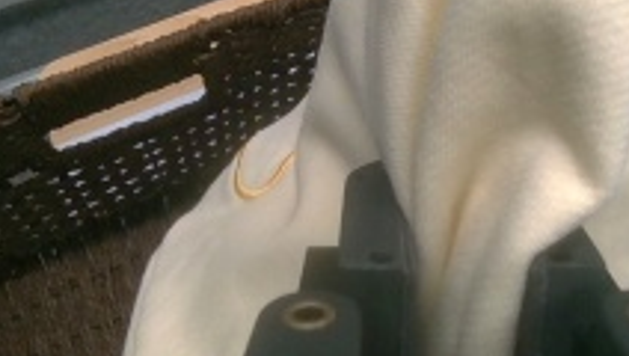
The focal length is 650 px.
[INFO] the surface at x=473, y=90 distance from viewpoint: 3.1 inches.
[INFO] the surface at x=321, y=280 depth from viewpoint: 3.2 inches.
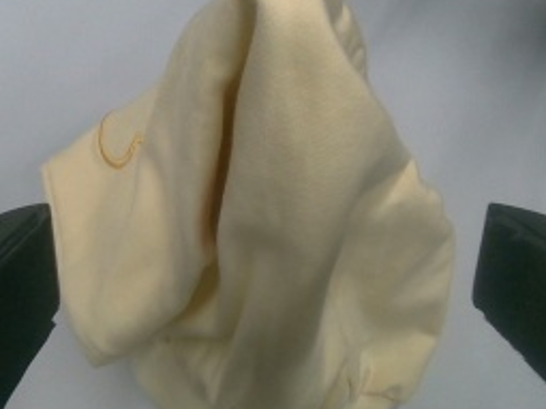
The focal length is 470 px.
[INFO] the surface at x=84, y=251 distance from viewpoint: 7.3 inches.
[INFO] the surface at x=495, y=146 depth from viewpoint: 12.5 inches.
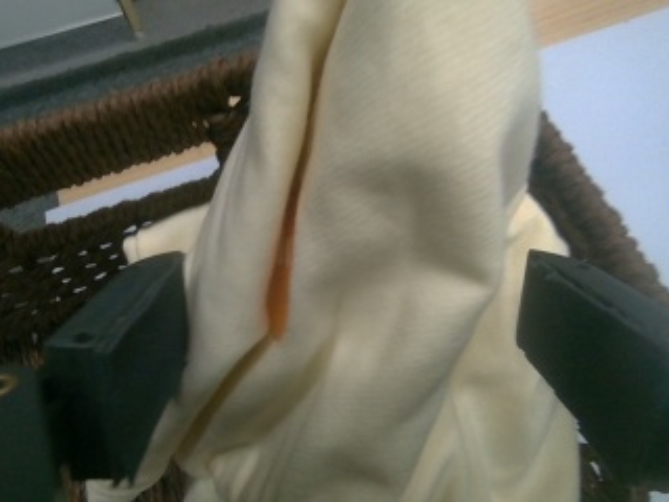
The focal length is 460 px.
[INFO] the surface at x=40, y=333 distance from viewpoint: 8.3 inches.
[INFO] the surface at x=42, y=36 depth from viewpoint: 43.9 inches.
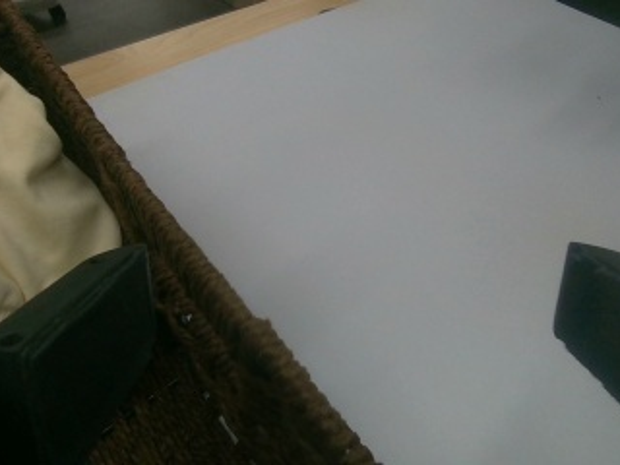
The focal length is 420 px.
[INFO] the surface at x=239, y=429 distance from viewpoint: 7.1 inches.
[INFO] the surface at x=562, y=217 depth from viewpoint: 12.4 inches.
